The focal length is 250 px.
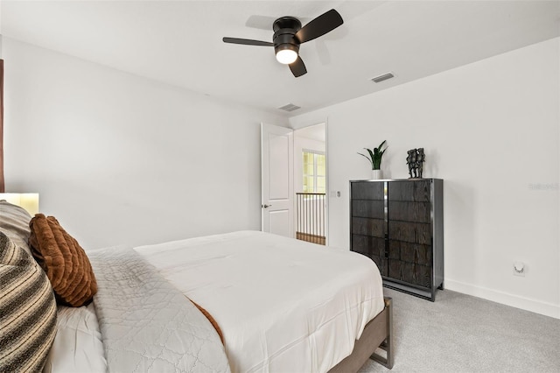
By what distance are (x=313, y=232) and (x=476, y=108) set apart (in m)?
4.18

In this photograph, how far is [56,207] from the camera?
2.52m

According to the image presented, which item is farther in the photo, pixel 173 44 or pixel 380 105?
pixel 380 105

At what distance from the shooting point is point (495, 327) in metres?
2.14

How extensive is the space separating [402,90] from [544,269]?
8.11 ft

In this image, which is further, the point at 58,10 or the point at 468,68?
the point at 468,68

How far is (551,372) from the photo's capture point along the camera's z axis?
1.63 metres

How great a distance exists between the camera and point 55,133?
8.28 ft

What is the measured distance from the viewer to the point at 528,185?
2479 mm

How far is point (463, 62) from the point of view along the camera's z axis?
109 inches

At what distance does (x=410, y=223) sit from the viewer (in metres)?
2.87

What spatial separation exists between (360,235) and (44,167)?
12.0 feet

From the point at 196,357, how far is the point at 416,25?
274cm

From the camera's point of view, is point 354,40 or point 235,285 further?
point 354,40

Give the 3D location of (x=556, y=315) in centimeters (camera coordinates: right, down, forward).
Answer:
(257, 120, 230)

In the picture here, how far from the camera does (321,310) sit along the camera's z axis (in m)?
1.20

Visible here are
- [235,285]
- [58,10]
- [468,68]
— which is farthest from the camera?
[468,68]

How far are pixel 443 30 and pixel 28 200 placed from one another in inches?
149

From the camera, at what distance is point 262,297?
1147mm

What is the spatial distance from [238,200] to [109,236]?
5.82 feet

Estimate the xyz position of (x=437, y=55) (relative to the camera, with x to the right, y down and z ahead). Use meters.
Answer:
(1.66, -1.39, 2.62)

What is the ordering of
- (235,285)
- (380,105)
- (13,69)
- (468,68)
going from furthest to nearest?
(380,105) → (468,68) → (13,69) → (235,285)

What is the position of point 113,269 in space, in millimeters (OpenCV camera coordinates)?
(-966, 479, 1437)
